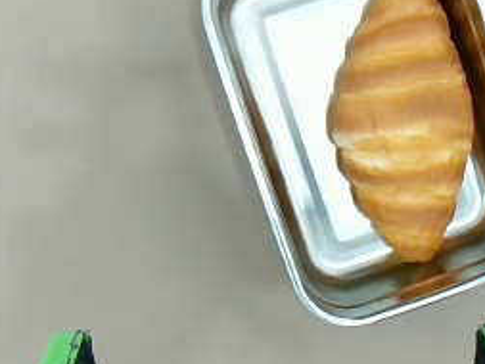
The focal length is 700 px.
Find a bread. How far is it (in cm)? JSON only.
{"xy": [401, 125], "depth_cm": 32.1}
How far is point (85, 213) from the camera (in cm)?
36.7
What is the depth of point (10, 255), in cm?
36.9
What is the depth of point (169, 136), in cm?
36.4
